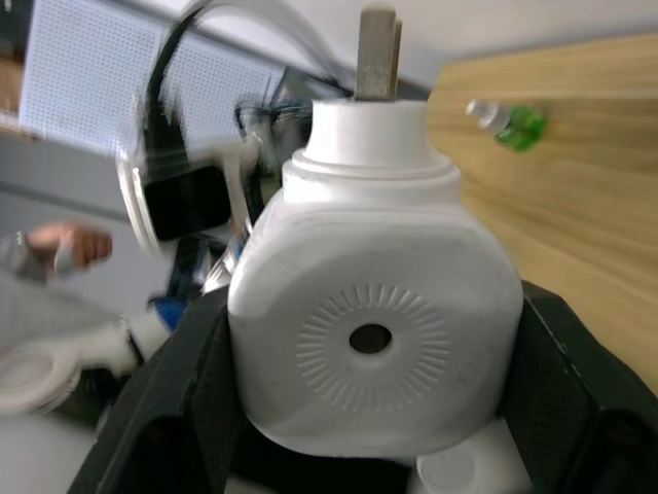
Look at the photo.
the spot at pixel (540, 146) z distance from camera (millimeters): 410
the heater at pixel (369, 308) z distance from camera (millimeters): 74
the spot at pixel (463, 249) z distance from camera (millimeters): 69
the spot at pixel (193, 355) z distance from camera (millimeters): 67
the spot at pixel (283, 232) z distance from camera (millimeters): 71
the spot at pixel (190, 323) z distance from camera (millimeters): 76
